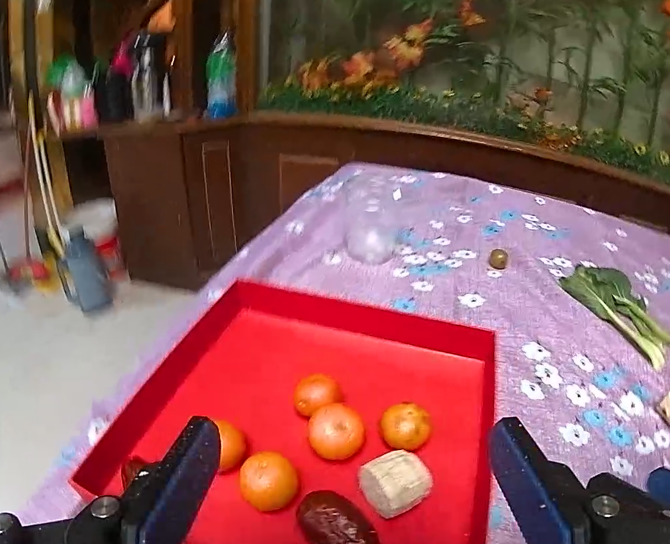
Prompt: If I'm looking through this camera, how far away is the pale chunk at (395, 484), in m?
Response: 0.199

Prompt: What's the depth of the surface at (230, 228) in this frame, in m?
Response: 1.650

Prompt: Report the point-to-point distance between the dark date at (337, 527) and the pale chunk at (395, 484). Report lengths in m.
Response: 0.041

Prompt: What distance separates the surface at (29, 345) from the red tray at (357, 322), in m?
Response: 1.712

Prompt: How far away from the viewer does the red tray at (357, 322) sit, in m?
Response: 0.349

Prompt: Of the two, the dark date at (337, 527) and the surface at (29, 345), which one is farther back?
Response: surface at (29, 345)

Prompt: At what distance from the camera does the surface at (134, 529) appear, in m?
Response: 0.061

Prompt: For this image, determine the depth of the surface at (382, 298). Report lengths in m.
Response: 0.408

